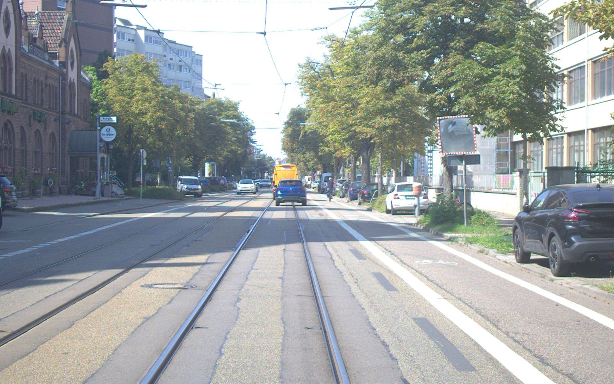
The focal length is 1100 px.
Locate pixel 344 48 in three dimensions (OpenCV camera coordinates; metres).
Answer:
(2.66, -9.28, 73.14)

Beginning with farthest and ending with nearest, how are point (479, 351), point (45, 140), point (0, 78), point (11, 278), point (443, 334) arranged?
1. point (45, 140)
2. point (0, 78)
3. point (11, 278)
4. point (443, 334)
5. point (479, 351)

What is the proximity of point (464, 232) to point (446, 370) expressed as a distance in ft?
75.4

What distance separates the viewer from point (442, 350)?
10105 millimetres

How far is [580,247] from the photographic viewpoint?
1793 cm

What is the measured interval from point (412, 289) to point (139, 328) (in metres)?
5.57

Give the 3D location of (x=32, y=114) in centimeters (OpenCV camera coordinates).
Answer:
(-1510, -407, 6066)

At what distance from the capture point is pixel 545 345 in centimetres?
1069

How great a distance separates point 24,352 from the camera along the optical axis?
9.72 m

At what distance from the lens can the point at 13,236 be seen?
29544 mm

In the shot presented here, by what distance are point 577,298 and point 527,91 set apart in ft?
31.2

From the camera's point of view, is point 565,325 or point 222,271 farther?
point 222,271

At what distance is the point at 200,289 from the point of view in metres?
15.4

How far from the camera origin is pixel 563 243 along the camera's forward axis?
1871 centimetres

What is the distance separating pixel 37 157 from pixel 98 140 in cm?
997

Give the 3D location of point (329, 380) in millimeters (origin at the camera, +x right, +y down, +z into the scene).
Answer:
(188, 1482, 8503)

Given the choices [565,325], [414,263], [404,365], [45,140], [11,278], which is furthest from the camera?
[45,140]

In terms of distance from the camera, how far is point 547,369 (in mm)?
9353

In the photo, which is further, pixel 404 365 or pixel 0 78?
pixel 0 78

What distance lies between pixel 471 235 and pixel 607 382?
2155cm

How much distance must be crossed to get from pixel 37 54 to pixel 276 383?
181 feet

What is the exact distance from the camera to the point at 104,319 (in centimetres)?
1201
